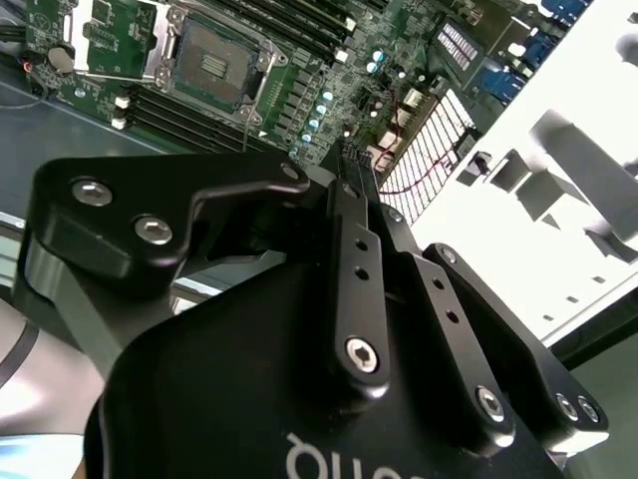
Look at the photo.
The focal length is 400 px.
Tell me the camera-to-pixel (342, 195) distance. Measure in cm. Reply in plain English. Measured from the camera, pixel (342, 195) is 12.0cm away.
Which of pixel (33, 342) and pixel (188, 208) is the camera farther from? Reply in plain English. Comparing pixel (188, 208) and pixel (33, 342), the more distant object is pixel (33, 342).
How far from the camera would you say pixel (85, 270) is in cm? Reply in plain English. The distance between the lens and pixel (85, 270) is 7.2cm.
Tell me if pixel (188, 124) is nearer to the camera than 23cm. nope
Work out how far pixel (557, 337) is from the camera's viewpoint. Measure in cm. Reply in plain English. Pixel (557, 337) sits 53.5cm from the camera.
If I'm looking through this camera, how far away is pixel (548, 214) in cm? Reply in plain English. The range from the camera to pixel (548, 214) is 38.9cm.
